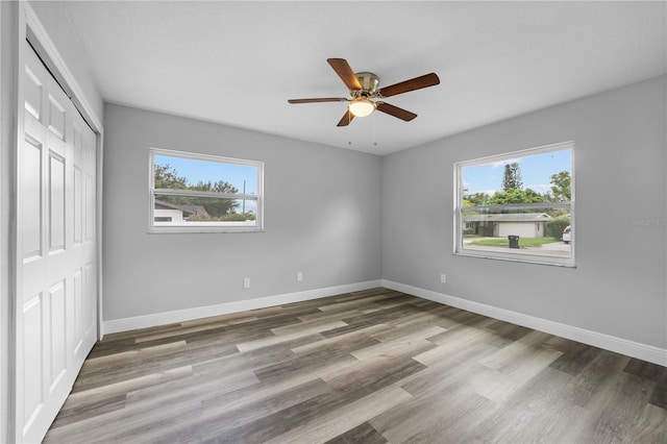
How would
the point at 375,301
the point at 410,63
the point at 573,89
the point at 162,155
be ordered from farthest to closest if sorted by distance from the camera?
the point at 375,301
the point at 162,155
the point at 573,89
the point at 410,63

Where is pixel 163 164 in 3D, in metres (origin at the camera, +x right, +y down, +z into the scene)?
(-2.00, -0.68, 3.34)

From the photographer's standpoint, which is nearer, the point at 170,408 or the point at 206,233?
the point at 170,408

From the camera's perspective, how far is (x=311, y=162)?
14.5 feet

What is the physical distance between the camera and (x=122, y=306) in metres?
3.06

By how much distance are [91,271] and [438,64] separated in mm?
3500

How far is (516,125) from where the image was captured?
3.36 m

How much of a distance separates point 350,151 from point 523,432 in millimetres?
4090

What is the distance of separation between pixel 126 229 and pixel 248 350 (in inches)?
73.7

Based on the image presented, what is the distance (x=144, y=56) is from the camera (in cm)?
220

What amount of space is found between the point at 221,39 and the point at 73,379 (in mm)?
2663

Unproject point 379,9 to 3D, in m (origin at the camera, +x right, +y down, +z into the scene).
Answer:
(0.28, -1.27, 1.71)

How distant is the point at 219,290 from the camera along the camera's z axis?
361 centimetres

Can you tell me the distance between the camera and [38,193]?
1.45 meters

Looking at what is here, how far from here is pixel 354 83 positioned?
79.9 inches

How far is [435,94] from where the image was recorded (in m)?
2.78

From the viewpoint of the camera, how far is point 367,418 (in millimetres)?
1762

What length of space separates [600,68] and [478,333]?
104 inches

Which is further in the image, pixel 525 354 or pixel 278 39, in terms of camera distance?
pixel 525 354

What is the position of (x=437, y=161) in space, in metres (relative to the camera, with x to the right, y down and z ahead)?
(1.55, -0.91, 4.27)

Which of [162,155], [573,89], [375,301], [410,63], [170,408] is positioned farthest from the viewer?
[375,301]

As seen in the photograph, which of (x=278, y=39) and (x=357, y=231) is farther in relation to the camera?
(x=357, y=231)

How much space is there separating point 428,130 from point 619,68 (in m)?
1.85
